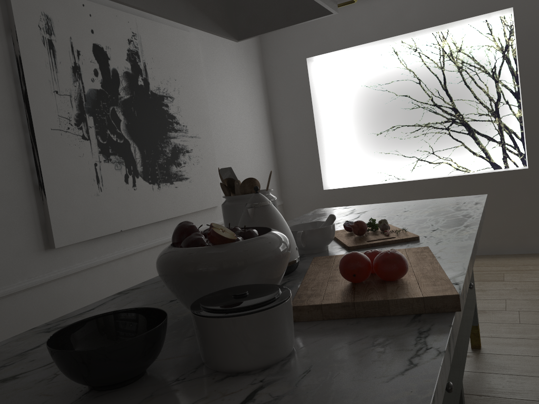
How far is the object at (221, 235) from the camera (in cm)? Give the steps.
Opposite edges: (208, 237), (237, 237)
Real size ≈ 5.6 cm
Size in pixels = 237 − 208 = 29 px
Focal length ≈ 470 px
Depth = focal length × real size ÷ size in pixels = 470 × 5.6 ÷ 29 = 90.8 cm
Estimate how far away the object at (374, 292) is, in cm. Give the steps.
Opposite edges: (292, 300), (456, 289)
Real size ≈ 35.3 cm
Size in pixels = √((456 − 292)² + (300 − 289)²) = 164 px
Depth = focal length × real size ÷ size in pixels = 470 × 35.3 ÷ 164 = 101.2 cm
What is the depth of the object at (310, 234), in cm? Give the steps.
Opposite edges: (291, 231), (336, 218)
Real size ≈ 14.6 cm
Size in pixels = √((336 − 291)² + (231 − 218)²) = 47 px
Depth = focal length × real size ÷ size in pixels = 470 × 14.6 ÷ 47 = 146.0 cm
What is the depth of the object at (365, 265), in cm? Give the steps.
Opposite edges: (338, 268), (408, 265)
Real size ≈ 14.8 cm
Size in pixels = √((408 − 338)² + (268 − 265)²) = 70 px
Depth = focal length × real size ÷ size in pixels = 470 × 14.8 ÷ 70 = 99.4 cm
